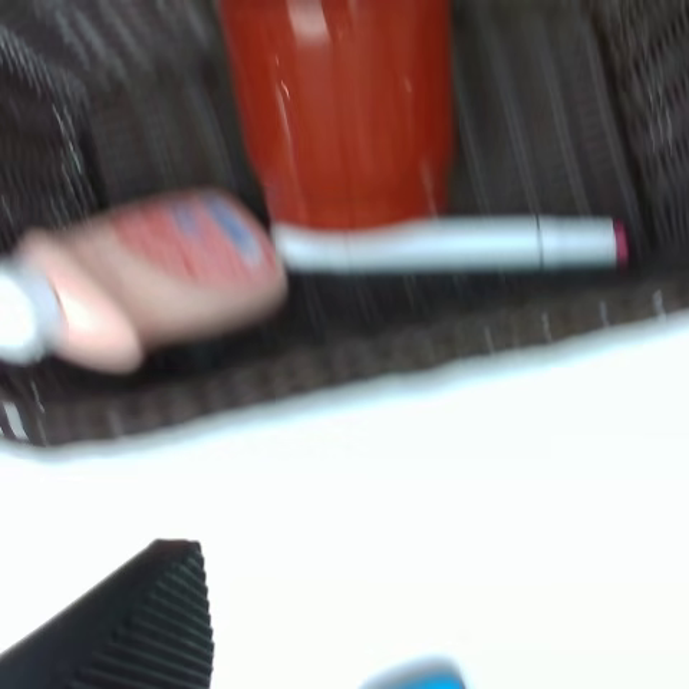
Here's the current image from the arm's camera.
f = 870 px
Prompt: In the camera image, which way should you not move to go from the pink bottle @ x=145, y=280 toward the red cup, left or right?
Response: left

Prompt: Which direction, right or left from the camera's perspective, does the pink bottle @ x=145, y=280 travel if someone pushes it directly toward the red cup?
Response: right

